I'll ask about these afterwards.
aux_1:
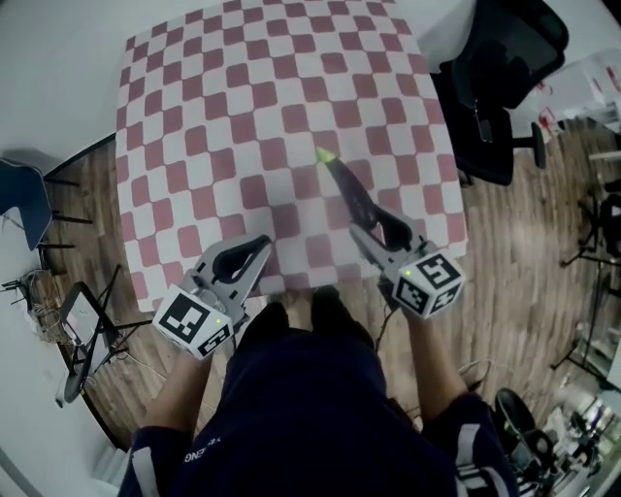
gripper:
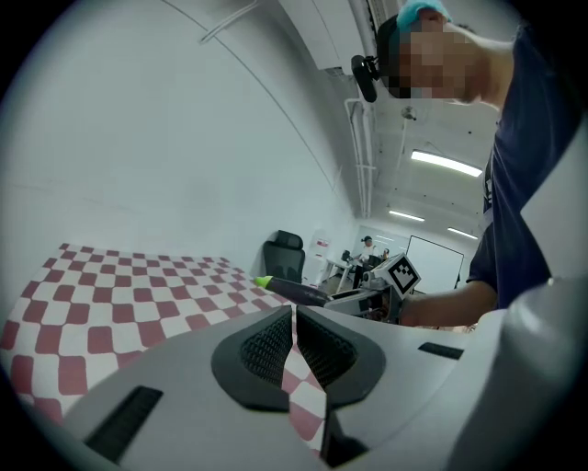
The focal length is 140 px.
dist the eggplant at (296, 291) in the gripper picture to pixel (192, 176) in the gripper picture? 813 mm.
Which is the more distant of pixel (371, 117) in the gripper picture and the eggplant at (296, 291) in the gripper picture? Pixel (371, 117) in the gripper picture.
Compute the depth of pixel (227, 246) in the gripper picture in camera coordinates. 972 mm.
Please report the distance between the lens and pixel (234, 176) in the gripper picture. 869 mm.
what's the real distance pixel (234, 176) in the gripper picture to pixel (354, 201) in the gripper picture 4156 mm.
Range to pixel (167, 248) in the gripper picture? 617 mm.
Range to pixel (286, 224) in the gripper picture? 1529 mm.
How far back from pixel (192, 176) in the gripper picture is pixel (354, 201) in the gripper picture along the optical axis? 3561 mm.
